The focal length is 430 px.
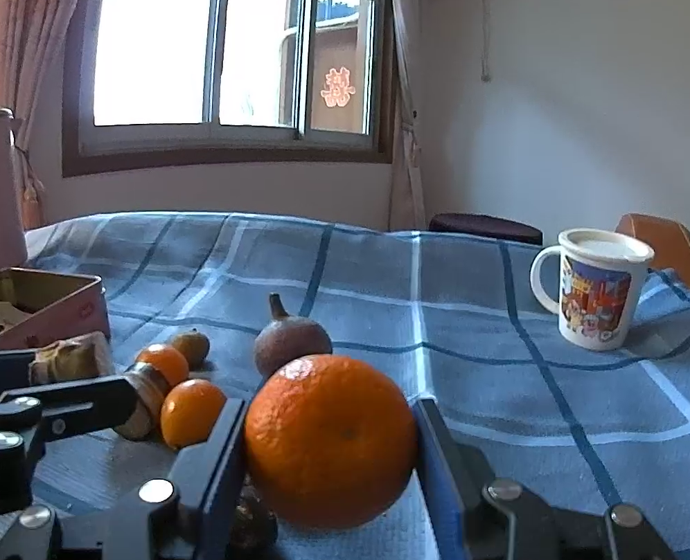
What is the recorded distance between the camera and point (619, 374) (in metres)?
0.290

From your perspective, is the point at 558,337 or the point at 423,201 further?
the point at 423,201

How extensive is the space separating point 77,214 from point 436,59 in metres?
2.298

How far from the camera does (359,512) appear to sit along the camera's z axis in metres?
0.090

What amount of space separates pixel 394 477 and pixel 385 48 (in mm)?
2590

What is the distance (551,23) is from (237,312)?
2562mm

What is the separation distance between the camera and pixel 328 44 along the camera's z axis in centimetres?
202.0

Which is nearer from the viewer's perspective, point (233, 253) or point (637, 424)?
point (637, 424)

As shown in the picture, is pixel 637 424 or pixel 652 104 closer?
pixel 637 424

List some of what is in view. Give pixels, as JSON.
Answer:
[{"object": "blue checked tablecloth", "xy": [687, 451]}]

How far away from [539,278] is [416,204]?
7.114 feet

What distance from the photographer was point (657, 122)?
1.727 metres

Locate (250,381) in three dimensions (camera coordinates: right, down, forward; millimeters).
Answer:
(-61, 66, 266)

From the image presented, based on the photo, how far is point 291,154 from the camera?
183.7 cm

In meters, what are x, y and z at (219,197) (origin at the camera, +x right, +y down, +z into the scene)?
(-0.482, -0.324, 1.578)

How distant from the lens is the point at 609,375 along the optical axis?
29.1cm

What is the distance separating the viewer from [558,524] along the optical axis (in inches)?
2.56

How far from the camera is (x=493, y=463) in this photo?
200 mm
